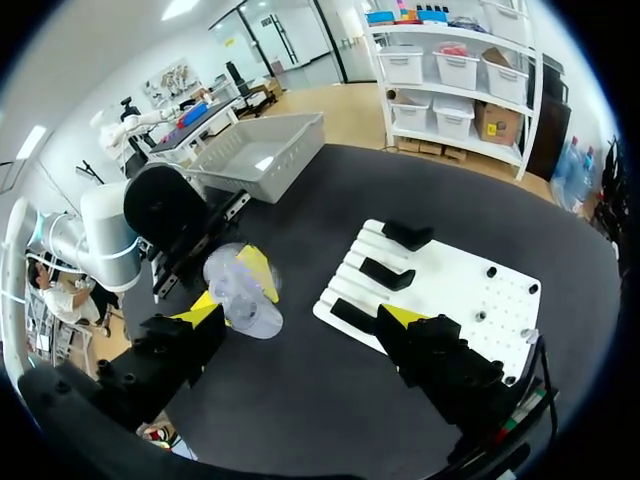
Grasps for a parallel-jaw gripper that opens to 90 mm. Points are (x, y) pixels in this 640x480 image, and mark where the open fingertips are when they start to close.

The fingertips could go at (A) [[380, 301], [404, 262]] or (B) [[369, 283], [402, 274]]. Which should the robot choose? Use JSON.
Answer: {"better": "A", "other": "finger_hits_object"}

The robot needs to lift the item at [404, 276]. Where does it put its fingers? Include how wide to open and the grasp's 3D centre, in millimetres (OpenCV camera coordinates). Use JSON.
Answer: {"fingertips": [[378, 294], [393, 264]], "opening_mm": 42, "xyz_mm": [94, 55, 237]}

